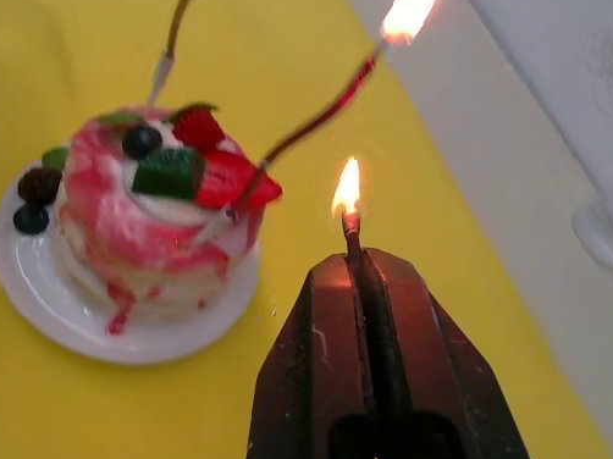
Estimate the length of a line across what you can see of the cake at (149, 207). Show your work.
Real span ~ 8.8 cm
Opposite edges: (83, 127), (221, 293)
Span in pixels = sqrt((221 - 83)**2 + (293 - 127)**2) = 216 px
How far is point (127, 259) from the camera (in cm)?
17.3
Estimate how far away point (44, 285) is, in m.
0.196
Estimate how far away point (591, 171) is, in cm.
57.6
